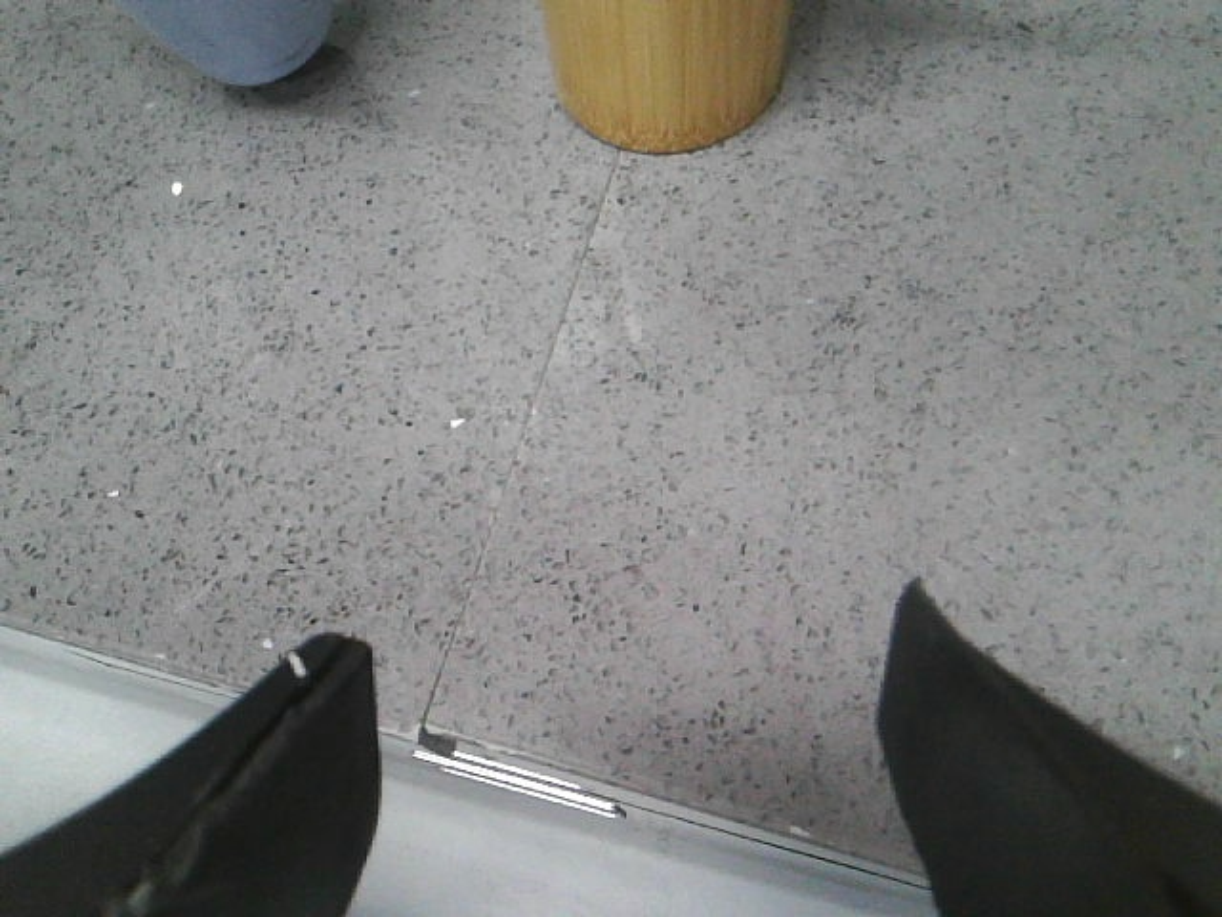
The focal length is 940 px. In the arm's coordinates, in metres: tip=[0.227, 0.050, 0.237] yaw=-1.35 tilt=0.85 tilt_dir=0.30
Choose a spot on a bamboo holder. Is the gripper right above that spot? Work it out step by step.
Bamboo holder: pixel (655, 75)
Where the gripper would land: (679, 812)
Error right in the picture ≈ 0.007 m (measured parallel to the ground, though from here the point appears left of the landing spot)
Error up in the picture ≈ 0.203 m
Picture right, in the arm's axes = (cos(yaw), sin(yaw)) = (cos(-1.35), sin(-1.35)) = (0.219, -0.976)
Picture up, in the arm's axes = (-sin(yaw), cos(yaw)) = (0.976, 0.219)
Move = error right × picture right + error up × picture up = 0.007 × (0.219, -0.976) + 0.203 × (0.976, 0.219) = (0.200, 0.038) m
New position = tip + move = (0.227, 0.050) + (0.200, 0.038) = (0.427, 0.088) m
Length of the move = √(0.200² + 0.038²) = 0.204 m
Lined up (within 0.02 m)? 0.204 ≥ 0.02, so no
